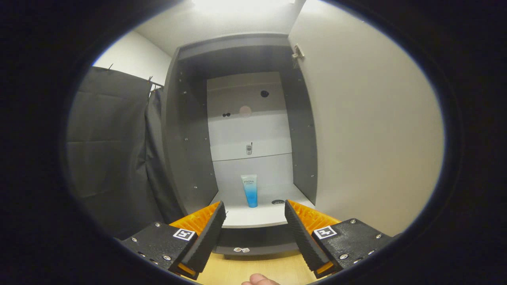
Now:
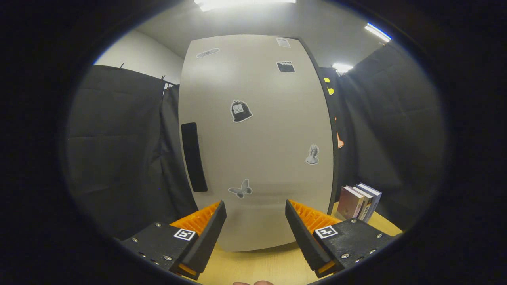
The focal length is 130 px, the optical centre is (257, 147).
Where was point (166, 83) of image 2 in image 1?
[153, 84]
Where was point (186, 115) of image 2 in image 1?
moved
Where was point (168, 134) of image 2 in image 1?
[153, 139]
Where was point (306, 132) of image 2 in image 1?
moved
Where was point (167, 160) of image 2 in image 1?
[152, 167]
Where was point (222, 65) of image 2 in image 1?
moved
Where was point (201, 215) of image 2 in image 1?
on the gripper
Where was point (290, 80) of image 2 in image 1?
moved
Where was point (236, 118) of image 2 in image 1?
moved
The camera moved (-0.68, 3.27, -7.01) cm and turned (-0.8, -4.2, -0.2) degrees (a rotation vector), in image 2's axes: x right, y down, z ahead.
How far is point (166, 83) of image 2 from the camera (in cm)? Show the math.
Same point in image 1: (153, 84)
Lens distortion: too large to triangulate
Depth ~ 97.9 cm
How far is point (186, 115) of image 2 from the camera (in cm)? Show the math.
Same point in image 1: it moved, so can't triangulate
Depth ~ 22.3 cm
